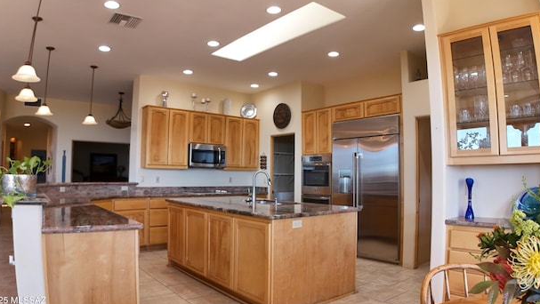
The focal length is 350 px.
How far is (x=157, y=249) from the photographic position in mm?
5845

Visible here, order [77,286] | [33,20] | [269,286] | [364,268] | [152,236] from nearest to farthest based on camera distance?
[77,286] < [269,286] < [33,20] < [364,268] < [152,236]

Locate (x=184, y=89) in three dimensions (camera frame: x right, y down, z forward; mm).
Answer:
(-1596, -1171, 6585)

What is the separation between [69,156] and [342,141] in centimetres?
626

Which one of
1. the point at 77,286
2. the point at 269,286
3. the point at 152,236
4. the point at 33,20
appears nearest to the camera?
the point at 77,286

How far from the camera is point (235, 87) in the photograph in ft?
22.9

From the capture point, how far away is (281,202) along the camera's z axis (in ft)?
14.3

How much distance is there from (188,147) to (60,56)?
2.39 metres

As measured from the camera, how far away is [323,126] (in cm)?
599

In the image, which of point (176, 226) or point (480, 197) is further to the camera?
point (176, 226)

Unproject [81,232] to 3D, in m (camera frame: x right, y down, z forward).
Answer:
(-1.31, 0.56, 2.43)

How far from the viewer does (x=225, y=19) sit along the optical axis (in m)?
3.90

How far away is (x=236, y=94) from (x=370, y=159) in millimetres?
3312

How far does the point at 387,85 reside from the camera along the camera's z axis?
572cm

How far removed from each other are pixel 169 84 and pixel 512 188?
5.39 meters

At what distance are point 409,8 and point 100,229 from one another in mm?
3518

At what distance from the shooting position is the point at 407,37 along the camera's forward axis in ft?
14.5

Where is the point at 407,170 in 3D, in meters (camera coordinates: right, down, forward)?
(1.89, 0.25, 4.86)

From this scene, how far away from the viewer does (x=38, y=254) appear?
2.26 m

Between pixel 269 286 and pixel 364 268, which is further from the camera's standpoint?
pixel 364 268

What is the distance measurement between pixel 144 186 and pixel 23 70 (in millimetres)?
3350

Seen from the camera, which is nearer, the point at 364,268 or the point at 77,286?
the point at 77,286

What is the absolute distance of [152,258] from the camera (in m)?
5.25
